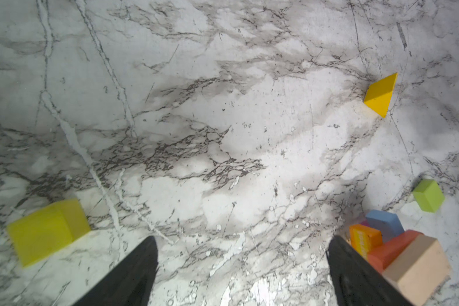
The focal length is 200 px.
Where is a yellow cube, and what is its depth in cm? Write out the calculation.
Pixel: (55, 225)
Endpoints: (39, 209), (58, 249)
Apparent span = √((58 - 39)² + (249 - 209)²) = 44 px
Real span ≈ 2.9 cm
Distance from the camera = focal length × real span / apparent span = 200 × 2.9 / 44 = 13.2 cm
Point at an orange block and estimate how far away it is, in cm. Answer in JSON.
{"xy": [366, 237], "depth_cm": 19.8}
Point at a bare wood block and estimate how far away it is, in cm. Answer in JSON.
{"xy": [420, 268], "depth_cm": 16.6}
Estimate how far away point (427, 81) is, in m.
0.32
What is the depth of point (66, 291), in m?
0.16
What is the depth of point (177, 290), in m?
0.18
